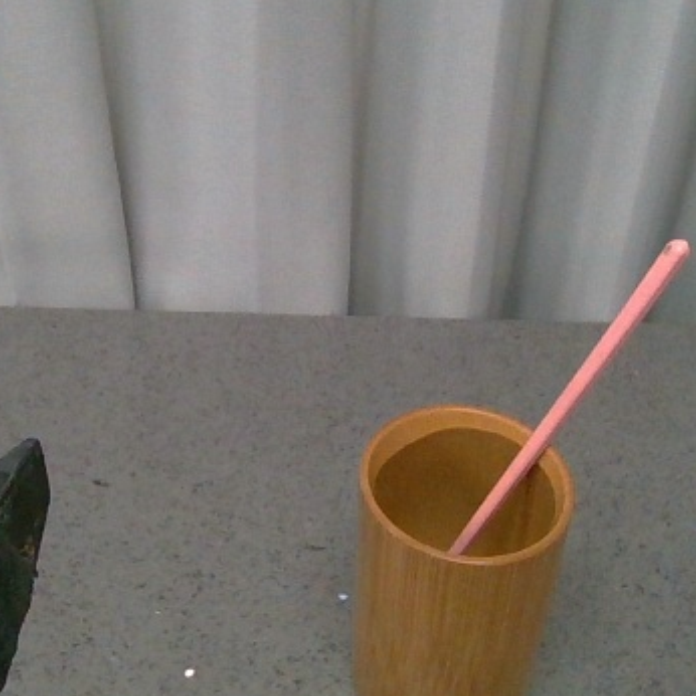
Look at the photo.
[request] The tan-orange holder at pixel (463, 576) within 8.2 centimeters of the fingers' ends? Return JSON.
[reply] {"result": false}
